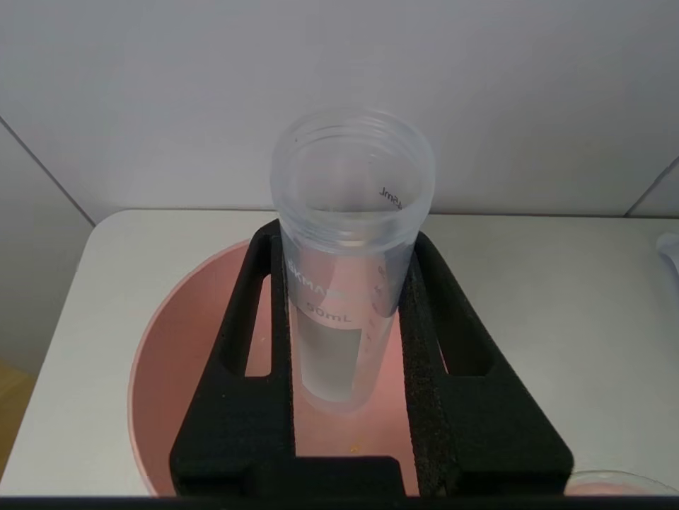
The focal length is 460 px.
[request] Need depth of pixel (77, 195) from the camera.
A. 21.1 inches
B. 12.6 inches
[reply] B.
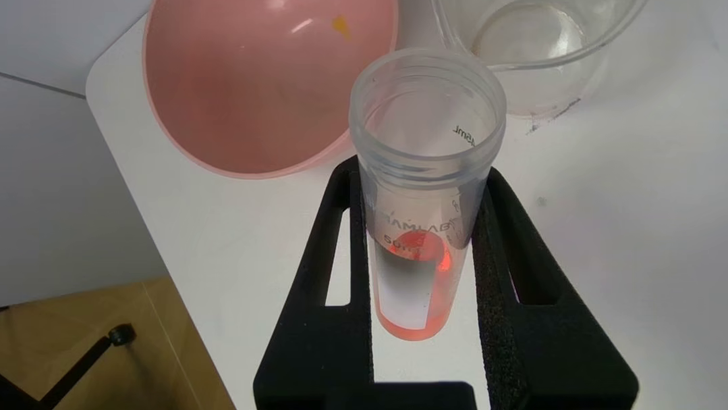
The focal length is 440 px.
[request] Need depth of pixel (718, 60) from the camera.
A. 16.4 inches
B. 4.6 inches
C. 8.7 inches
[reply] C.
